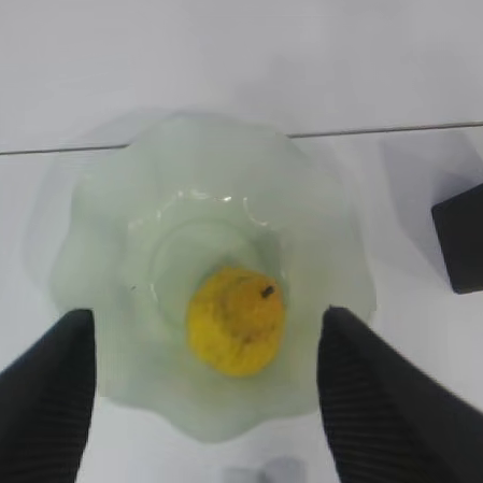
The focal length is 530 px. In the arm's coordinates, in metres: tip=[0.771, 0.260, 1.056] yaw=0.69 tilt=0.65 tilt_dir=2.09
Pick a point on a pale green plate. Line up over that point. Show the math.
Pale green plate: pixel (208, 193)
Spot straight below the gripper: (153, 350)
Gap right in the image ≈ 0.038 m
Gap up in the image ≈ 0.119 m
Image right, in the arm's axes = (cos(yaw), sin(yaw)) = (cos(0.69), sin(0.69)) = (0.771, 0.637)
Image up, in the arm's axes = (-sin(yaw), cos(yaw)) = (-0.637, 0.771)
Move = gap right * image right + gap up * image up = 0.038 * (0.771, 0.637) + 0.119 * (-0.637, 0.771) = (-0.047, 0.116) m
New position = tip + move = (0.771, 0.260) + (-0.047, 0.116) = (0.724, 0.376) m
Distance to move = sqrt((-0.047)^2 + 0.116^2) = 0.125 m
Lined up before moving (within 0.02 m)? 0.125 >= 0.02, so no
